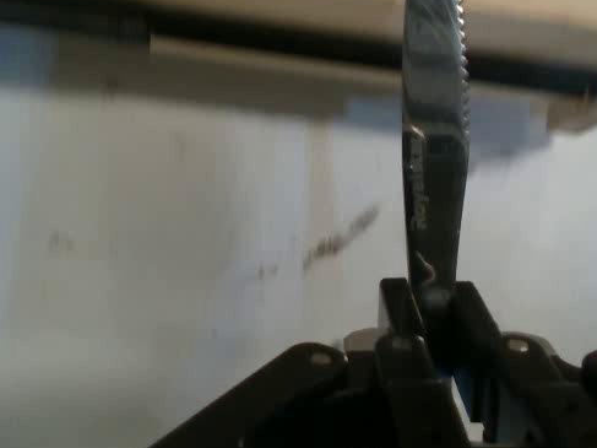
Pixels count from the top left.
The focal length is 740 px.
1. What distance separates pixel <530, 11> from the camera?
Approx. 10.3 in.
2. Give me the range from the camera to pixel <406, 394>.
Approx. 4.6 in.
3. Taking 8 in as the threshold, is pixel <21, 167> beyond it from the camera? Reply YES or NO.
YES.
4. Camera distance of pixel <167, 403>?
Approx. 13.1 in.
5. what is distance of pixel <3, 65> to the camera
Approx. 13.5 in.
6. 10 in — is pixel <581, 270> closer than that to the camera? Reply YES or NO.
NO.
